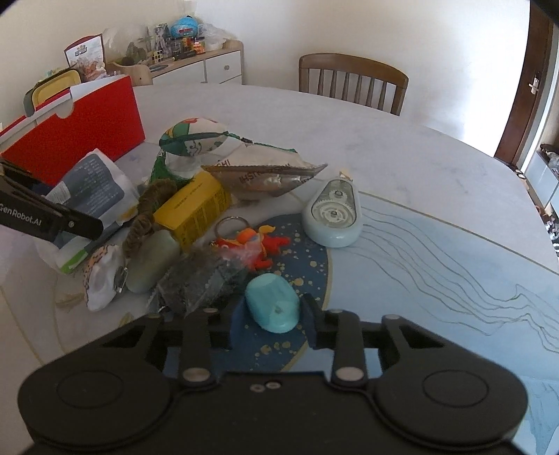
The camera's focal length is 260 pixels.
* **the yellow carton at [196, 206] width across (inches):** 1.6
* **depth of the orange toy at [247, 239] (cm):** 19.3
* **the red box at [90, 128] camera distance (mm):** 251
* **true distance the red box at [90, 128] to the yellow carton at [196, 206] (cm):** 22.0
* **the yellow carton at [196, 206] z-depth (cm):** 19.3
